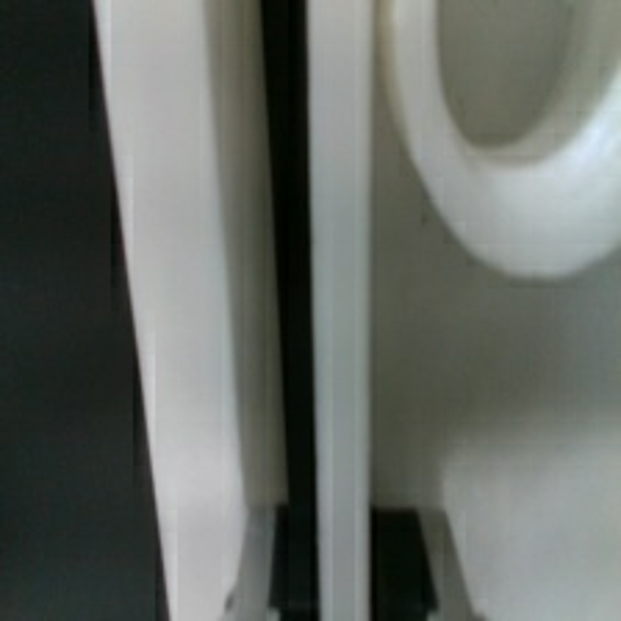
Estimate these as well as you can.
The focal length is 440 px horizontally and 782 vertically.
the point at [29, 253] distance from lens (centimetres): 12.5
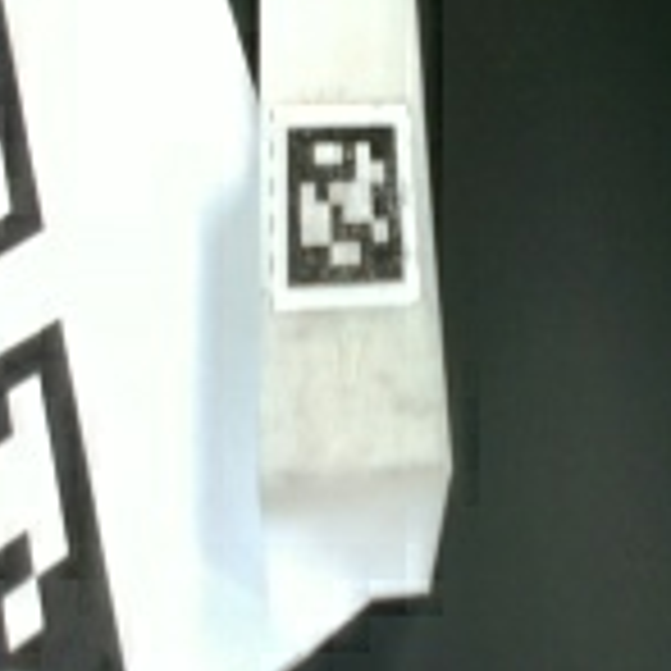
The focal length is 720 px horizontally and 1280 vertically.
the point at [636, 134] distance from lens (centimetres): 17.2
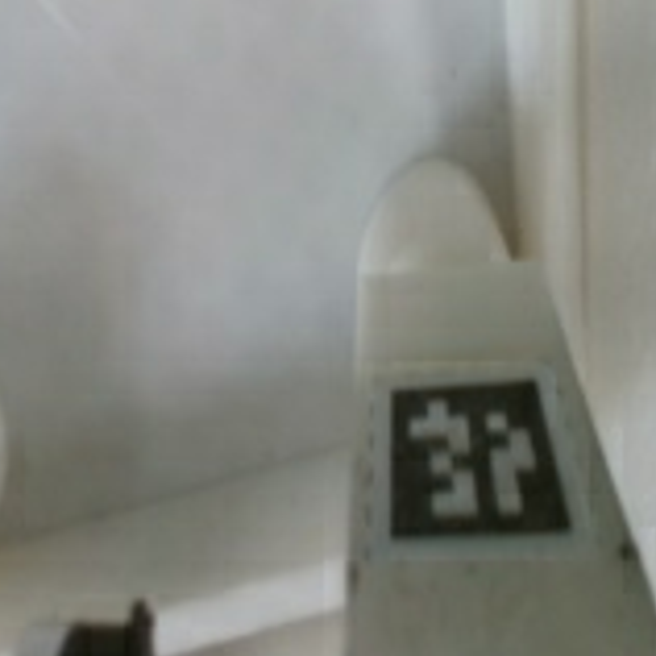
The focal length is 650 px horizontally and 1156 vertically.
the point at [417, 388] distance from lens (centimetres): 9.9
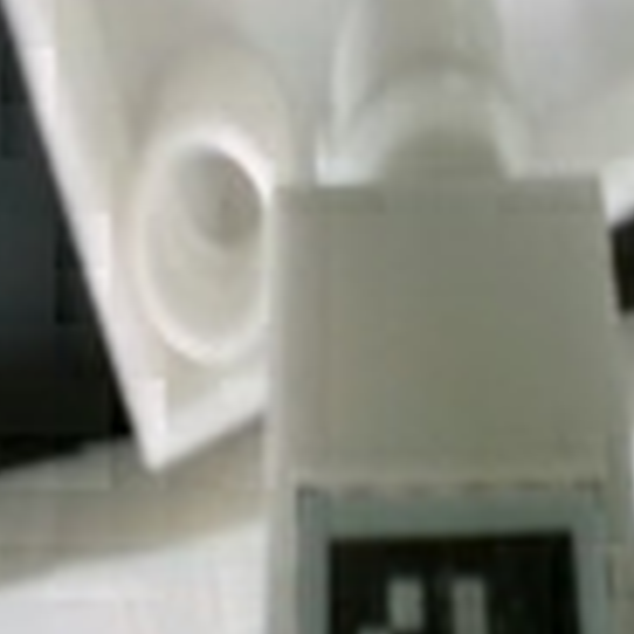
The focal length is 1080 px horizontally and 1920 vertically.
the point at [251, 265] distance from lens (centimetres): 24.4
